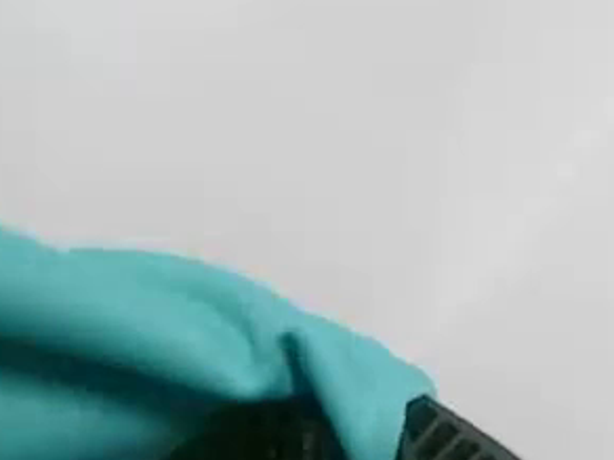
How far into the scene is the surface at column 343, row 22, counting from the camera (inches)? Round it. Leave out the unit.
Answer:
21
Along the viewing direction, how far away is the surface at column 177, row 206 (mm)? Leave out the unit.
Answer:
576
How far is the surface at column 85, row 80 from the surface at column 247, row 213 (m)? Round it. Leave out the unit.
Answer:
0.12
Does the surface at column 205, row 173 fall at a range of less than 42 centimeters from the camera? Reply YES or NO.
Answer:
NO
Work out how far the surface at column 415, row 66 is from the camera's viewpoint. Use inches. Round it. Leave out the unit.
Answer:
21
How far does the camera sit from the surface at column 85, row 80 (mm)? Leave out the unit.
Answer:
535
